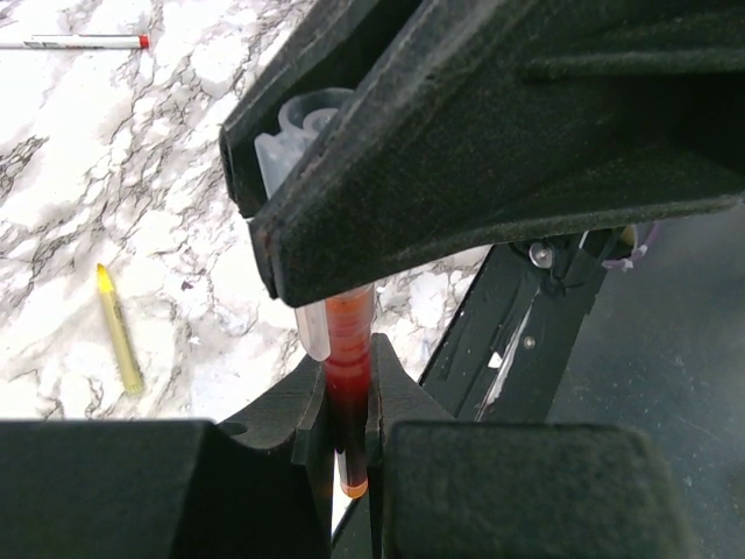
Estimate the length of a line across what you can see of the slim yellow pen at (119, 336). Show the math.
Physical size ≈ 10.4 cm
Edges: (99, 264), (136, 393)
Size in pixels = √((136 − 99)² + (393 − 264)²) = 134 px
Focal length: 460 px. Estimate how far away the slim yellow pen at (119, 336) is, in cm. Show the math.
Distance = focal length × physical size ÷ size in pixels = 460 × 10.4 ÷ 134 = 35.7 cm
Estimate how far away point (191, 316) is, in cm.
36.7
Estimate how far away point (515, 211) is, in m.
0.064
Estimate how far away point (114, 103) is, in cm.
40.1
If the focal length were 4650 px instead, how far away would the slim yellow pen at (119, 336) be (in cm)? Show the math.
Distance = focal length × physical size ÷ size in pixels = 4650 × 10.4 ÷ 134 = 360.9 cm
